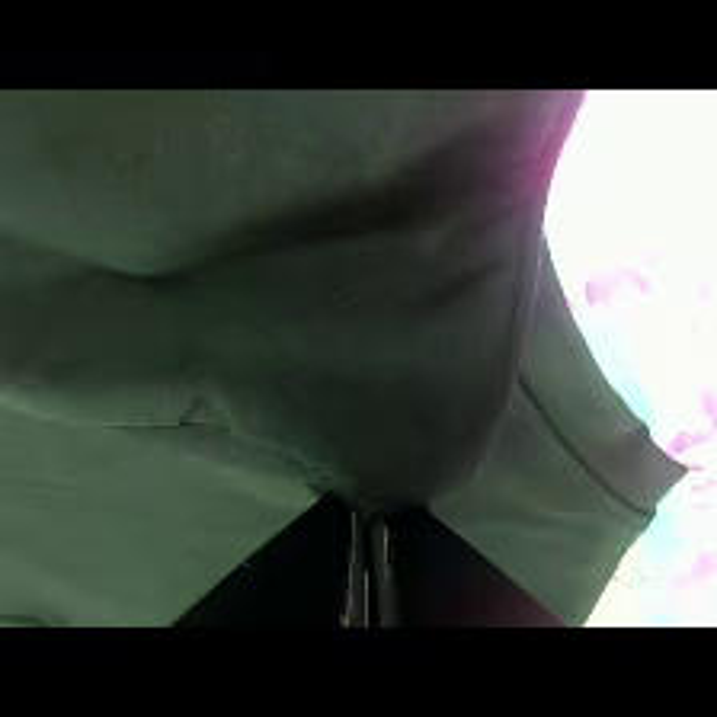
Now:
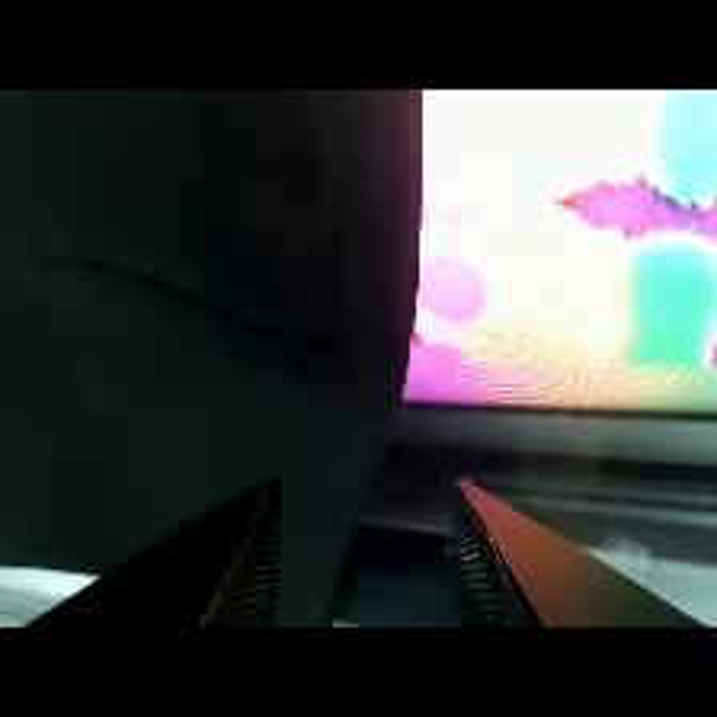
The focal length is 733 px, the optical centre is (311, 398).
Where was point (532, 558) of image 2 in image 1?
on the gripper
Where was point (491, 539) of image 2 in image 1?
on the gripper
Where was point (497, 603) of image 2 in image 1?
on the gripper
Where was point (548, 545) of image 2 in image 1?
on the gripper
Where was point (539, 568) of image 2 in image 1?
on the gripper
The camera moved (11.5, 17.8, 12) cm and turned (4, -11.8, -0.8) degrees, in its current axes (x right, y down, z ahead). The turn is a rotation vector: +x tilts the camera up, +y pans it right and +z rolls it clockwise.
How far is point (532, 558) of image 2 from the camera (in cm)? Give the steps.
Match in image 1: it moves with the camera, so can't triangulate
Depth ≈ 12.8 cm
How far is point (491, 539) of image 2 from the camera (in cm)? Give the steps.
Match in image 1: it moves with the camera, so can't triangulate
Depth ≈ 14.0 cm
